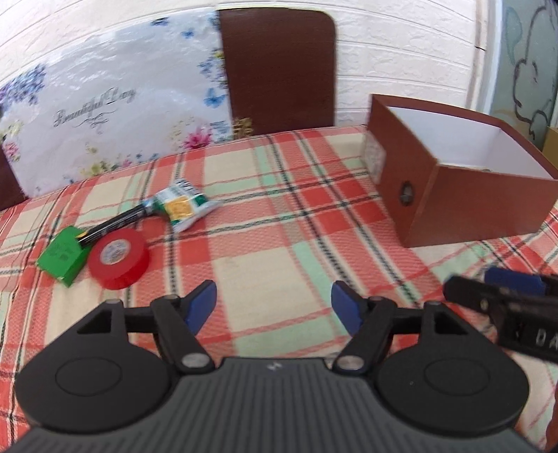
Can you measure the red tape roll located at (119, 258) to the black pen located at (112, 222) (centimetres)? 5.1 centimeters
What is the true 3D distance from the open brown box located at (455, 194) to the spot at pixel (184, 369) (centimetres)? 22.7 centimeters
Which is the far one, the green box located at (64, 255) or the floral plastic-wrapped panel located at (114, 117)? the floral plastic-wrapped panel
Where along the depth axis is the spot at pixel (61, 203), counting from the camera (centimetres)? 30.5 centimeters
